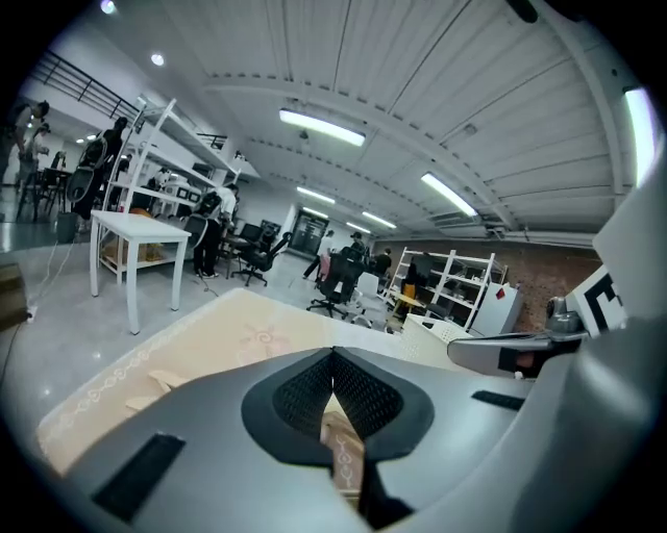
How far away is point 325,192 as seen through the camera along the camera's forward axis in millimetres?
4875

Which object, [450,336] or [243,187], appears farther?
[243,187]

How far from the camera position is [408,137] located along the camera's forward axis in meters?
1.548

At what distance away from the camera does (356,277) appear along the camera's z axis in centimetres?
232.2

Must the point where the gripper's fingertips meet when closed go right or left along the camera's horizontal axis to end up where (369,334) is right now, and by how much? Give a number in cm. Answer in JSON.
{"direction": "right", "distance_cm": 12.9}

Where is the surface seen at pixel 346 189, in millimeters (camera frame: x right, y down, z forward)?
(430, -2342, 4395)

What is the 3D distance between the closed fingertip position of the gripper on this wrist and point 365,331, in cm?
50.1

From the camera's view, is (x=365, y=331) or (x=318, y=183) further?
(x=318, y=183)

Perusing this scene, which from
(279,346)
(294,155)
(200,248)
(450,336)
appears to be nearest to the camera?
(279,346)

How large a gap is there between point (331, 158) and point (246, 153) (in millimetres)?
2406

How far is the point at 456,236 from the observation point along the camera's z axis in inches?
141.88

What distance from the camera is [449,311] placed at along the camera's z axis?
10.305ft

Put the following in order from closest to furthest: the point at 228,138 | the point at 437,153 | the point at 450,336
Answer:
the point at 450,336
the point at 437,153
the point at 228,138

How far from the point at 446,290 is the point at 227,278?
4378mm

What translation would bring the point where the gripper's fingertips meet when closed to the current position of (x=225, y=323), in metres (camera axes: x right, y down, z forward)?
(-0.255, 0.074, 0.208)

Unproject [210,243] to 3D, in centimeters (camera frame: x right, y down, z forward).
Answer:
(-180.4, -38.1, 199.0)

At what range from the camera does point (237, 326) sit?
327mm

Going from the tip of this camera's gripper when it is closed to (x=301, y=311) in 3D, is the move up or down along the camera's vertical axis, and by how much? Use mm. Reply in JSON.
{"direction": "down", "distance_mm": 99}

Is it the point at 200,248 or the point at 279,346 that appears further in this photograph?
the point at 200,248

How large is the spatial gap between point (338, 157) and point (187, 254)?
11.266 ft

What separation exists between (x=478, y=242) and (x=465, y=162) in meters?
2.192

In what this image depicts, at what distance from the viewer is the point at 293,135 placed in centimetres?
255.1

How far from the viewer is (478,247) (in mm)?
2885

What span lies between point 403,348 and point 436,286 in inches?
152.52

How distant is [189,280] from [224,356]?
91.95 inches

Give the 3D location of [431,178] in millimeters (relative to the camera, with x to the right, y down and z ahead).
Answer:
(1446, -1310, 1885)

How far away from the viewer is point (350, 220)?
5.202 metres
